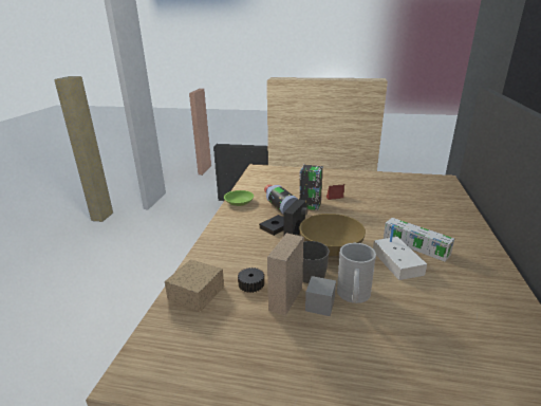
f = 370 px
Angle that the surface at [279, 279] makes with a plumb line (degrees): 0
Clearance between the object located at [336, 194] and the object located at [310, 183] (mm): 33
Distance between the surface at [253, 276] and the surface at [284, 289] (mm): 117
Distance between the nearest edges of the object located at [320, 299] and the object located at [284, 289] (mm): 23
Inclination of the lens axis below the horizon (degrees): 26
